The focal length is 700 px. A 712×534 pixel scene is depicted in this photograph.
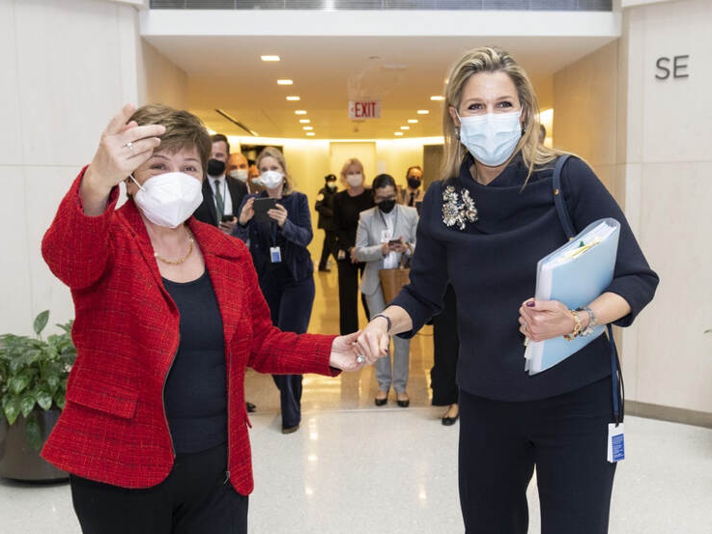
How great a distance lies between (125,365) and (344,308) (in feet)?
15.6

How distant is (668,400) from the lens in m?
5.46

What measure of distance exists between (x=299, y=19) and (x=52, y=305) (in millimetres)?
2943

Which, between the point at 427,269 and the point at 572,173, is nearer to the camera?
the point at 572,173

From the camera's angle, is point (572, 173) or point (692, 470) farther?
point (692, 470)

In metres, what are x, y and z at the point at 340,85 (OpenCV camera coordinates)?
(-0.19, -2.18, 8.41)

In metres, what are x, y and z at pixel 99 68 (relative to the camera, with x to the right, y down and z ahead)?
(-1.91, -1.48, 5.17)

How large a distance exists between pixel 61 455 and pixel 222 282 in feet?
1.84

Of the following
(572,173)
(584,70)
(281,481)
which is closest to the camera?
(572,173)

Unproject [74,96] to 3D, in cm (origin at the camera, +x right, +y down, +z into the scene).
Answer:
(-203, -123, 502)

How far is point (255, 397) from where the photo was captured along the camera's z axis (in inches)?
239

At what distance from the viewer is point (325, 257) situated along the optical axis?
1539 centimetres

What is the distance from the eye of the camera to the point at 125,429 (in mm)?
1606

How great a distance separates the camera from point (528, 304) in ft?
5.63

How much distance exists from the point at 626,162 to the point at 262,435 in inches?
138

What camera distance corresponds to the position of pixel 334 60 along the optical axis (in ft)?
22.2

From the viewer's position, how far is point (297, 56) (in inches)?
258

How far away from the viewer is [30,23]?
4722mm

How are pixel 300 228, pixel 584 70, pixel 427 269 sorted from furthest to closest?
pixel 584 70 > pixel 300 228 > pixel 427 269

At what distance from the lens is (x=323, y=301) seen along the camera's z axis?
11.8 meters

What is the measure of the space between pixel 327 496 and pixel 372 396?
2.09 meters

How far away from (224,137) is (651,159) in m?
3.31

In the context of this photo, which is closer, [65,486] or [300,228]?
[65,486]
